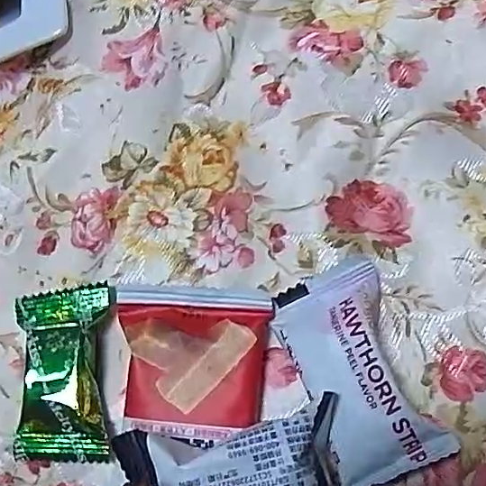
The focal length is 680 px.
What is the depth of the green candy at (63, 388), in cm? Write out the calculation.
Actual span ≈ 5.4 cm
Edges: (63, 290), (63, 460)
Span in pixels = 460 − 290 = 170 px
Distance = focal length × actual span ÷ span in pixels = 680 × 5.4 ÷ 170 = 21.6 cm
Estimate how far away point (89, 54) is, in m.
0.235
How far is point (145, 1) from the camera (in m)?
0.231
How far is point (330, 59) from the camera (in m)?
0.216
